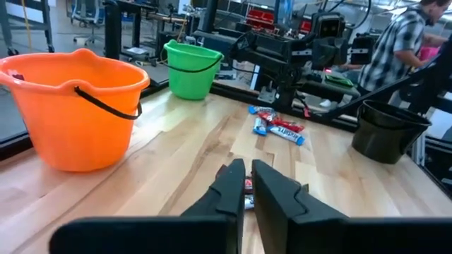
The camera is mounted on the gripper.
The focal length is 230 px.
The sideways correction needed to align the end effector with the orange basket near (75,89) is 0.163 m left.
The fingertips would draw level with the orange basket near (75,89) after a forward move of 0.131 m.
